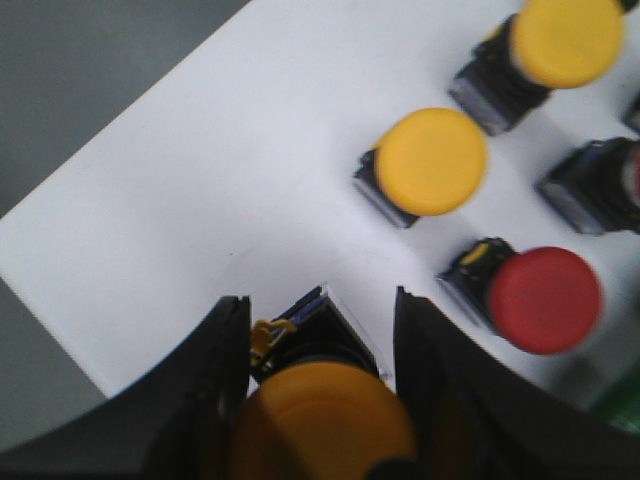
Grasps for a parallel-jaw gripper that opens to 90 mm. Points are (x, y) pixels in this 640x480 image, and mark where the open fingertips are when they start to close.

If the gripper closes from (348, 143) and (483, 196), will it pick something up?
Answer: Yes

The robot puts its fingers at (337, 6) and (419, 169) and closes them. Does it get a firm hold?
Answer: No

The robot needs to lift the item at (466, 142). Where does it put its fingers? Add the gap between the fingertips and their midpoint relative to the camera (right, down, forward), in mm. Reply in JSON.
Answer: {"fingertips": [[376, 109], [451, 235]], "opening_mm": 59, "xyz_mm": [38, -18, 198]}

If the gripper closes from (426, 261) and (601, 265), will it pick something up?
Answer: Yes

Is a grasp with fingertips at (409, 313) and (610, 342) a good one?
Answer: Yes

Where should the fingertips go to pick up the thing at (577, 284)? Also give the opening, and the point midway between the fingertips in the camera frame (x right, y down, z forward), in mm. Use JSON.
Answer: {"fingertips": [[494, 365], [532, 218]], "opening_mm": 61, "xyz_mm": [77, 29, 198]}

